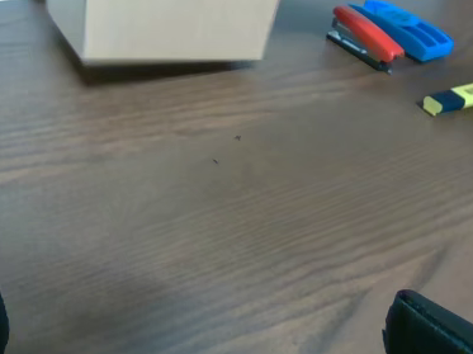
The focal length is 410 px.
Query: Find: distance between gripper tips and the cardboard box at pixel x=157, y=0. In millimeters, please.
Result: 305 millimeters.
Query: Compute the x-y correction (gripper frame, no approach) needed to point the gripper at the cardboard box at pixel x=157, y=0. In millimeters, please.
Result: 29 millimeters to the left, 46 millimeters up.
